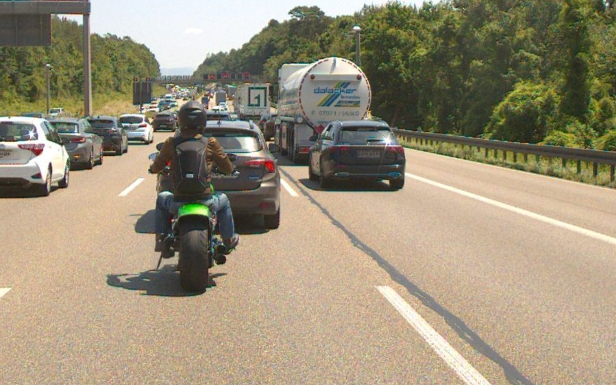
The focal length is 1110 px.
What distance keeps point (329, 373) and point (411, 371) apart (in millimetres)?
527

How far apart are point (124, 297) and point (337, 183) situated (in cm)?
1698

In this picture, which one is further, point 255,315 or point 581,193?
point 581,193

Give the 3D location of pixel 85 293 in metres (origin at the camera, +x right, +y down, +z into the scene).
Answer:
(-1.94, 0.84, 9.66)

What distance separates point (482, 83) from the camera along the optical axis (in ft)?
258

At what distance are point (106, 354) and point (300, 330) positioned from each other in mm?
1604

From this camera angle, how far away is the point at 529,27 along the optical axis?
78391 mm

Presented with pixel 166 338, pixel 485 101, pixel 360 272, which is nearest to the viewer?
pixel 166 338

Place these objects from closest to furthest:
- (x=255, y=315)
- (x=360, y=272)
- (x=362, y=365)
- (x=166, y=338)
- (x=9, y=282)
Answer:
1. (x=362, y=365)
2. (x=166, y=338)
3. (x=255, y=315)
4. (x=9, y=282)
5. (x=360, y=272)

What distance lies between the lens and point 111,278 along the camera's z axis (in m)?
10.7

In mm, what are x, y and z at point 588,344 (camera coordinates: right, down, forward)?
(1962, 1004, 7909)

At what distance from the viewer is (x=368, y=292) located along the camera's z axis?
10.1 metres

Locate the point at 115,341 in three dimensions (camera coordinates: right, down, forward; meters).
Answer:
(-1.34, 0.99, 7.74)

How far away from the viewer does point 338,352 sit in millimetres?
7547

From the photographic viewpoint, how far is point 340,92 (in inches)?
1402

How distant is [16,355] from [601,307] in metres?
4.85

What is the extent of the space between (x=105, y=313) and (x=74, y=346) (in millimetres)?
1274

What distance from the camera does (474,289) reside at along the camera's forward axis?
10.3 metres

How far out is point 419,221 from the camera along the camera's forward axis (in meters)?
17.0

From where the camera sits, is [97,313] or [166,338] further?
[97,313]

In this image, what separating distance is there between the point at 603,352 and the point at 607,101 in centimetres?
6589

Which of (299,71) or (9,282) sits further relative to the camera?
(299,71)

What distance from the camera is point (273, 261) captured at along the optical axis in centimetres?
1215
